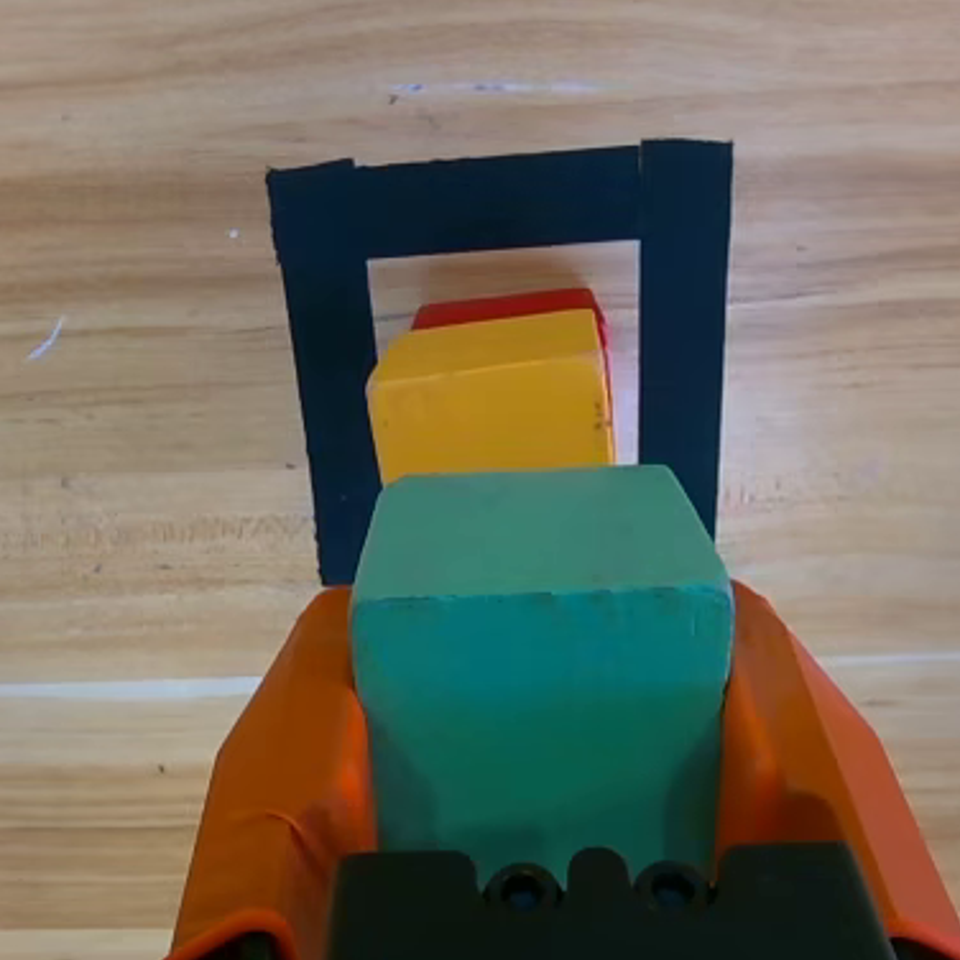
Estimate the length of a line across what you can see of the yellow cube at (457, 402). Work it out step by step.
Physical size ≈ 3.8 cm
Opposite edges: (372, 412), (605, 385)
Size in the image = sqrt((605 - 372)^2 + (412 - 385)^2) = 235 px
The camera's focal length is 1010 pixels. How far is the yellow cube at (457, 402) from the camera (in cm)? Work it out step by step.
Depth = focal length * physical size / size in the image = 1010 * 3.8 / 235 = 16.3 cm
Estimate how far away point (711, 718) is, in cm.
11.4
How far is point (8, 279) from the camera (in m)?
0.235
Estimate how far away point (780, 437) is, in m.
0.243
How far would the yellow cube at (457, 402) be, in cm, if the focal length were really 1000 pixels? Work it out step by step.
Depth = focal length * physical size / size in the image = 1000 * 3.8 / 235 = 16.2 cm
